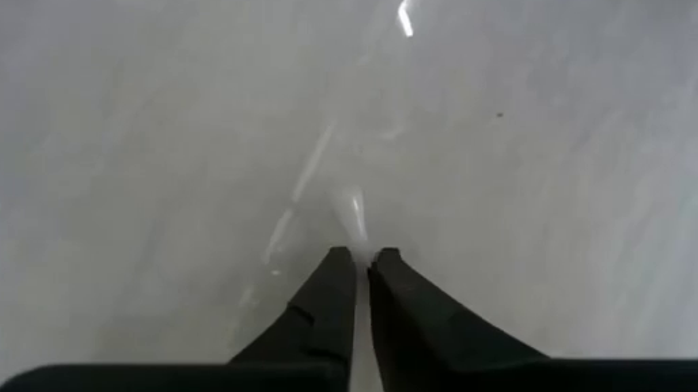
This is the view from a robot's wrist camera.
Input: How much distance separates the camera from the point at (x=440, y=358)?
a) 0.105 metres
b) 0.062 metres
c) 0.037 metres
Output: b
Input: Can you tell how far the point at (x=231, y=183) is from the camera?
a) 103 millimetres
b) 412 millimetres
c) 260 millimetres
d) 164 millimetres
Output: a
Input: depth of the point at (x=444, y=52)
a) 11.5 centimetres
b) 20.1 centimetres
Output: a
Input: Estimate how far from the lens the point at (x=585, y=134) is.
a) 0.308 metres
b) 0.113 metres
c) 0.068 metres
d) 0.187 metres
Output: b
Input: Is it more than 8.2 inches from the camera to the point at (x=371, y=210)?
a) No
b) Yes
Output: a
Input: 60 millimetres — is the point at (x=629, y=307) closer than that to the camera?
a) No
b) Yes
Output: a
